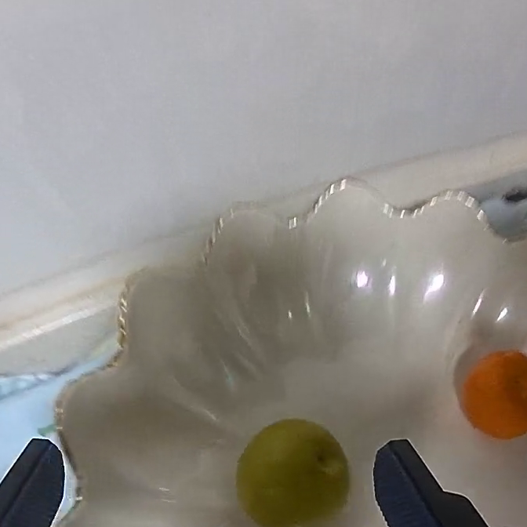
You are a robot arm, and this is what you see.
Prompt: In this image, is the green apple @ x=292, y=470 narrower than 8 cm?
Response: Yes

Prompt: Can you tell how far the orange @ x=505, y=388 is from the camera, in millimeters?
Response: 197 mm

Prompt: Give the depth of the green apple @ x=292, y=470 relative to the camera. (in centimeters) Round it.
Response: 18 cm

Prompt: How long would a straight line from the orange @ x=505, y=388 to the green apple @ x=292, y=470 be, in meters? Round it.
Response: 0.11 m

